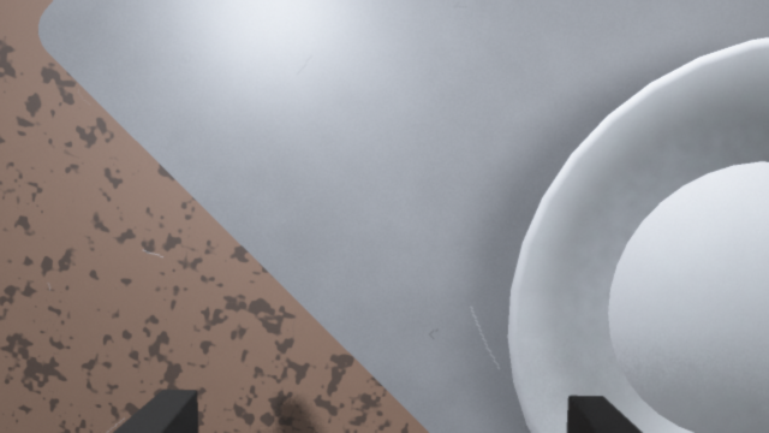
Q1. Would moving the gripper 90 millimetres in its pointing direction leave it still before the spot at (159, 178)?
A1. No.

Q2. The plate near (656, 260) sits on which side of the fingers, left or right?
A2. Right.

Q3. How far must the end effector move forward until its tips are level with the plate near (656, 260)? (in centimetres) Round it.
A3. 5 centimetres.

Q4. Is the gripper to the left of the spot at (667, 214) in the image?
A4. Yes.

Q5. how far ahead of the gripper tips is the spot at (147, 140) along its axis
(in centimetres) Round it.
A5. 6 centimetres.

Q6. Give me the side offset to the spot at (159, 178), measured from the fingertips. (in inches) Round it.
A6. 3 inches left.

